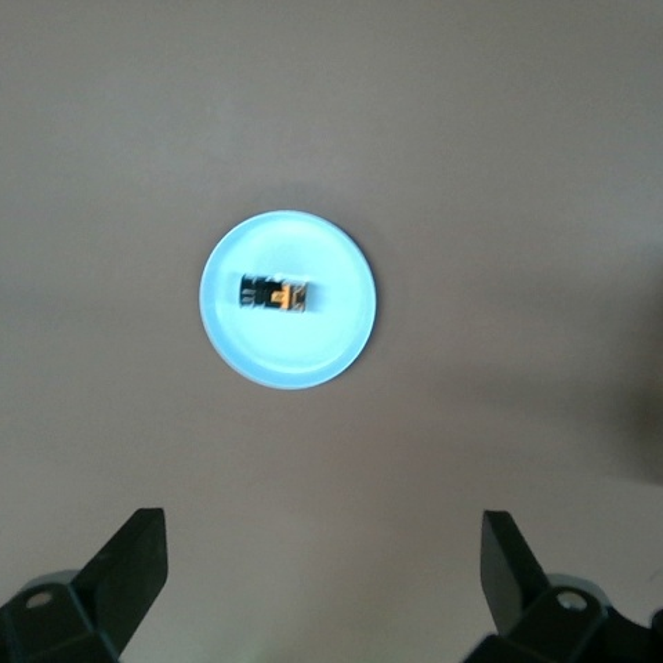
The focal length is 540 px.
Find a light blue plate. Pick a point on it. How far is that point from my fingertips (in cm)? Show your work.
Where the fingertips would meet: at (324, 539), depth ≈ 16.4 cm
Light blue plate: at (281, 348), depth ≈ 57.9 cm
Ahead = object depth - fingertip depth = 57.9 - 16.4 = 41.5 cm
Right of the fingertips ≈ -7.3 cm
Down from the fingertips ≈ -5.0 cm
Total distance = sqrt(ahead^2 + right^2 + down^2) = sqrt(41.5^2 + (-7.3)^2 + (-5.0)^2) = 42.4 cm
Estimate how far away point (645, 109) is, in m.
0.496
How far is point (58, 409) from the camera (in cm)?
62.9
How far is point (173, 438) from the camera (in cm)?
62.1
